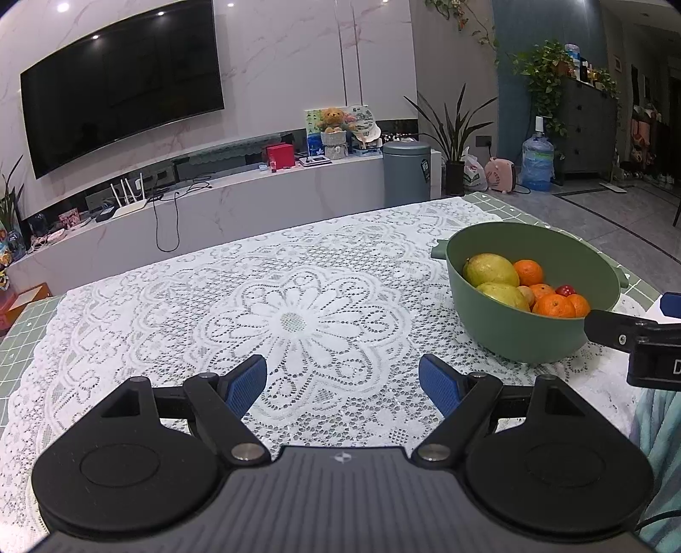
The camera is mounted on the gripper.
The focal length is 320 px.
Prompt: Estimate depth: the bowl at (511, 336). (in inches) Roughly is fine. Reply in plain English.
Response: Its depth is about 9 inches.

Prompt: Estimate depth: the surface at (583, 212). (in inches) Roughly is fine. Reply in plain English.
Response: Its depth is about 65 inches.

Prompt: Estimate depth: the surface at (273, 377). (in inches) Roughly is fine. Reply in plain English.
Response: Its depth is about 12 inches.

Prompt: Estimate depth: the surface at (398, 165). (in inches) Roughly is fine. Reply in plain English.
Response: Its depth is about 59 inches.

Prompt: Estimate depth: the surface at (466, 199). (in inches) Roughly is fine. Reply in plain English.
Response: Its depth is about 27 inches.

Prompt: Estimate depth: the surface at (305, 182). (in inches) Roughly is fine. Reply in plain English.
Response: Its depth is about 62 inches.

